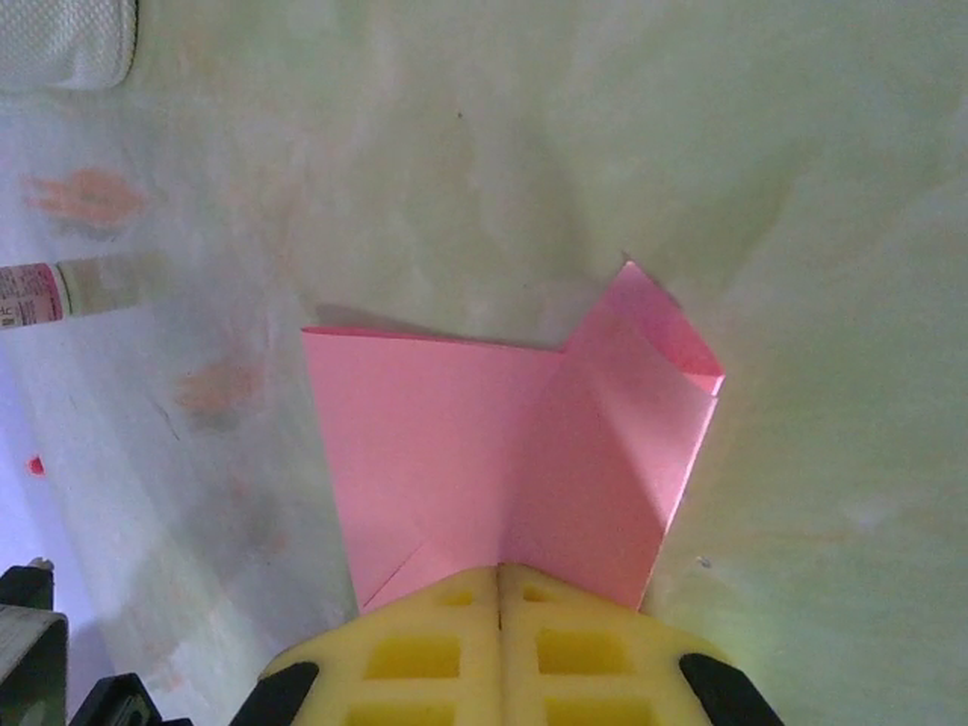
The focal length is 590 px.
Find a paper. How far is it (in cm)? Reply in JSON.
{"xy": [475, 454], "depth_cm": 9.2}
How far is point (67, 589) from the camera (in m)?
0.643
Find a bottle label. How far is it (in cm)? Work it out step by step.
Pixel: (32, 288)
Endpoints: (28, 266), (34, 323)
Size in pixels = sqrt((34 - 28)**2 + (323 - 266)**2) = 57 px
Physical size ~ 2.6 cm
Depth = focal length * physical size / size in pixels = 590 * 2.6 / 57 = 26.9 cm
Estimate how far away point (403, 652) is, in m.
0.072
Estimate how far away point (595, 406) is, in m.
0.073
